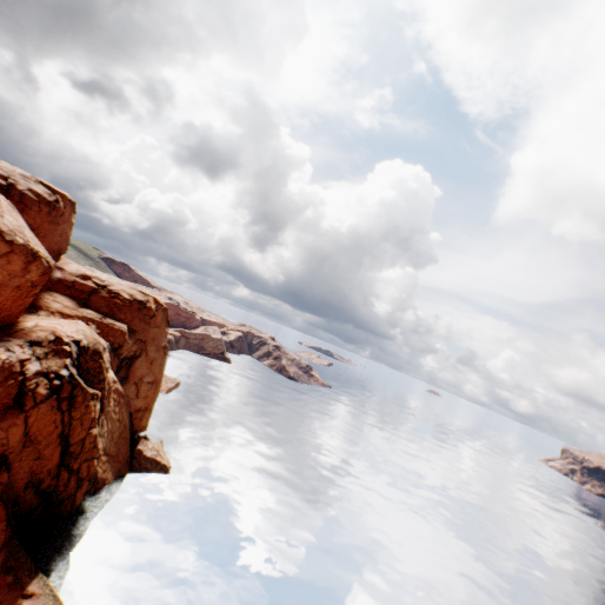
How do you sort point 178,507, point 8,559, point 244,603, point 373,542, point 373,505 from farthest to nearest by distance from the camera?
point 373,505, point 373,542, point 178,507, point 244,603, point 8,559

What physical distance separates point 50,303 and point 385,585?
50967 mm

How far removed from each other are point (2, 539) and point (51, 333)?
1527 centimetres

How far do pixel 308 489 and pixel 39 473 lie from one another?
39.9 metres

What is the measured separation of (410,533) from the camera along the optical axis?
195 ft

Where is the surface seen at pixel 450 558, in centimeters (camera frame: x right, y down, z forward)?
(2188, 3749, 5664)

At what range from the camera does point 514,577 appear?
58.5 metres

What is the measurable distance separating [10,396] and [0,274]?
10.7 metres

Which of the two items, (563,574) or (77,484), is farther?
(563,574)

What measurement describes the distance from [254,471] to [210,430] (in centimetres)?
1336

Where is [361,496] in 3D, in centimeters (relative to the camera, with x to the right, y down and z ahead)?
(1045, 3320, 6636)

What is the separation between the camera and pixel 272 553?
1676 inches

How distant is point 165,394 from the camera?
78.4 meters

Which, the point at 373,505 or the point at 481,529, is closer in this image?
the point at 373,505

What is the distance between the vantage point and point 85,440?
36119 mm

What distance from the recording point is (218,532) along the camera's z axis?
1680 inches

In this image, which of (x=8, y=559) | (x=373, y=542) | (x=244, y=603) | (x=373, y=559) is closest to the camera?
(x=8, y=559)

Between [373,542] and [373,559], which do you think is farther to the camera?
[373,542]

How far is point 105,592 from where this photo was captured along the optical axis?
101ft

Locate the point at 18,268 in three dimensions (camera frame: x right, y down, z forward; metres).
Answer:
(-24.85, -3.02, 33.82)

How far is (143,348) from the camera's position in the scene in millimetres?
56302

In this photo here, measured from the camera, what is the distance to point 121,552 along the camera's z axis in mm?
35090

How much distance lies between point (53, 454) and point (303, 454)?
4964cm
